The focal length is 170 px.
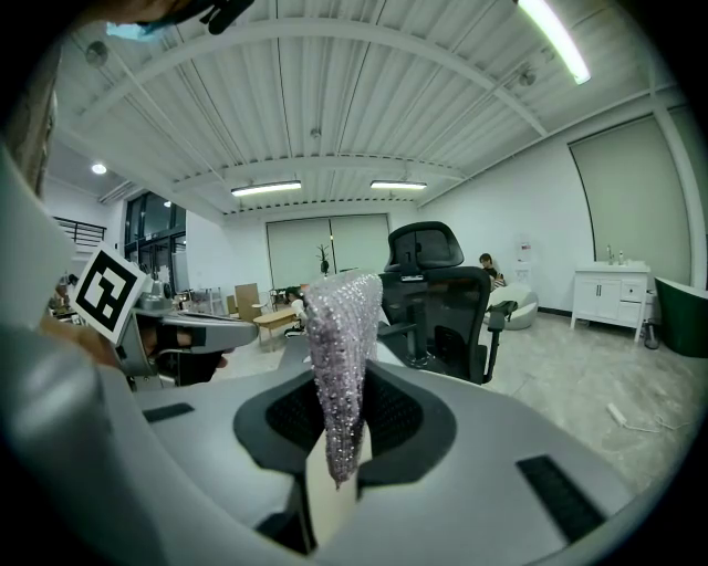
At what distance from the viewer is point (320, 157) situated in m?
2.31

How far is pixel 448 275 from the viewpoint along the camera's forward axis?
0.54 meters

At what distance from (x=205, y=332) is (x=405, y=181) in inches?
139.55

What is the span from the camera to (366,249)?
179.74 inches

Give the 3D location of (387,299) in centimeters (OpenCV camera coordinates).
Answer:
(17.2, 9.5, 78.6)

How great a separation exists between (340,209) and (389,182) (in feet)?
5.95

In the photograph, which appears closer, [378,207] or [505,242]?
[505,242]

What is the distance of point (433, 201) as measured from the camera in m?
4.17

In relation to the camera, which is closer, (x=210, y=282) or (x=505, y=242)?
(x=505, y=242)

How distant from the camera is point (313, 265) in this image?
13.994 feet

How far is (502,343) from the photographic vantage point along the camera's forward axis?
5.148 ft

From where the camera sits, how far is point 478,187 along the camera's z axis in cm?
275.7

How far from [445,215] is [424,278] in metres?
4.20

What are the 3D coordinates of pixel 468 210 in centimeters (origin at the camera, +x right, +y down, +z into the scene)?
(258.1, -152.4, 311.0)

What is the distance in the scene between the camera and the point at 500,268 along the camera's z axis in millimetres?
2551

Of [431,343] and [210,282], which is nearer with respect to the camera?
[431,343]

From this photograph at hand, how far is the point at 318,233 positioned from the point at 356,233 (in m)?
1.05
